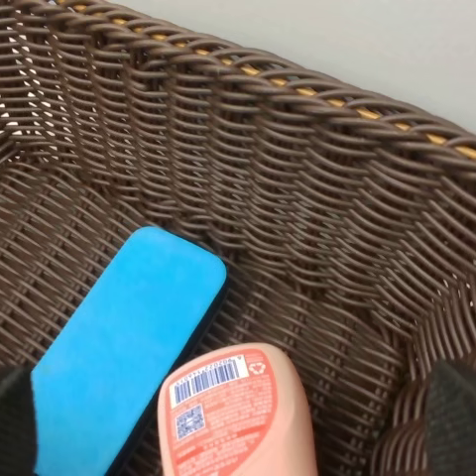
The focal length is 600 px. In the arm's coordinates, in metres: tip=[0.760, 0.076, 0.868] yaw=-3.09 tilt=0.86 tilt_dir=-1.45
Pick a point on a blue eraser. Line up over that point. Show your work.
Blue eraser: at (99, 376)
Going straight down, the gripper lands at: (248, 470)
Offset right in the picture ≈ -0.063 m
Offset up in the picture ≈ 0.038 m
Picture right, in the arm's axes = (cos(yaw), sin(yaw)) = (cos(-3.09), sin(-3.09)) = (-0.999, -0.052)
Picture up, in the arm's axes = (-sin(yaw), cos(yaw)) = (0.052, -0.999)
Move = offset right · picture right + offset up · picture up = -0.063 · (-0.999, -0.052) + 0.038 · (0.052, -0.999) = (0.065, -0.035) m
New position = tip + move = (0.760, 0.076) + (0.065, -0.035) = (0.825, 0.041) m
Length of the move = √(0.065² + (-0.035)²) = 0.074 m
Lined up before moving (within 0.02 m)? 0.074 ≥ 0.02, so no
